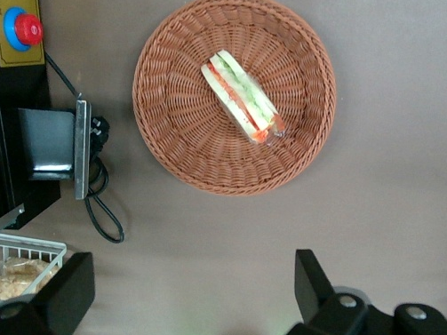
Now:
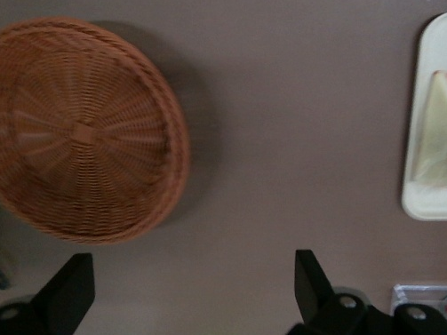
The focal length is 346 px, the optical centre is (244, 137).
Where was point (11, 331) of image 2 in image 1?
on the gripper
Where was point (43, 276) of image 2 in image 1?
[156, 232]
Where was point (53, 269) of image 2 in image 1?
[168, 225]
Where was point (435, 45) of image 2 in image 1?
out of view
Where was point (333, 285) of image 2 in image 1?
[420, 248]
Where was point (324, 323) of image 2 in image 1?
on the gripper
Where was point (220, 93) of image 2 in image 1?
[353, 72]
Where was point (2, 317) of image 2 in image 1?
on the gripper
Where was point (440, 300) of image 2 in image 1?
out of view
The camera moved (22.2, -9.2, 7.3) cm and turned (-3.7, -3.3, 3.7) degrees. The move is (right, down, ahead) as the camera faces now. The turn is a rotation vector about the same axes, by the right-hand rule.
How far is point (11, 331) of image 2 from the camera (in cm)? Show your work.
Match in image 1: it moves with the camera, so can't triangulate
Depth by eye ~ 8.8 cm
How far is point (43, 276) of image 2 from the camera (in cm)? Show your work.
Match in image 1: (156, 232)
Lens distortion: small
Without the rotation = (156, 232) rotated by (3.7, 3.3, -3.7) degrees = (184, 212)
Parallax in x = 184 - 43 = 141 px
Pixels from centre = 184 - 244 = -60 px
Depth = (focal length * move right - pixels from centre * move ahead) / parallax = (346 * 22.2 - (-60) * 7.3) / 141 = (7681.2 - (-438)) / 141 = 8119.2 / 141 = 57.6 cm
